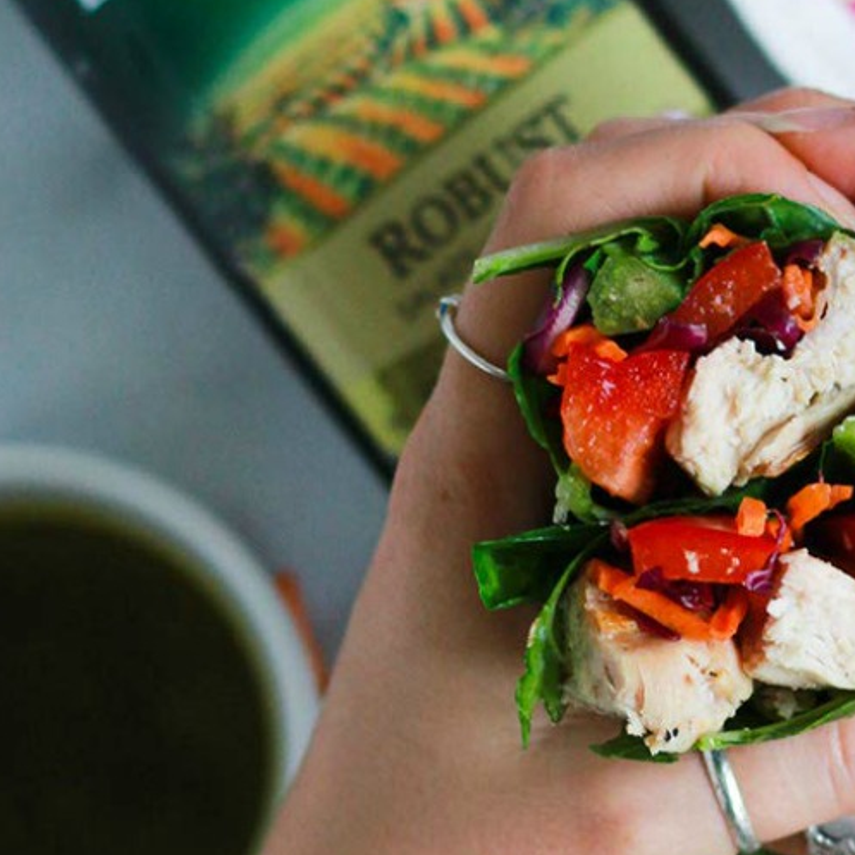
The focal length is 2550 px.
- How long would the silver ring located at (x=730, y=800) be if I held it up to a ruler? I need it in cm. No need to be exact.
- 2 cm
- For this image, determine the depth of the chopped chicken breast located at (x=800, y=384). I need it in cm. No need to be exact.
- 38 cm
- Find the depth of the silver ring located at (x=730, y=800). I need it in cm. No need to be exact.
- 41 cm
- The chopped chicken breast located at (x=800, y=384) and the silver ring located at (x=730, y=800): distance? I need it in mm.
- 77 mm
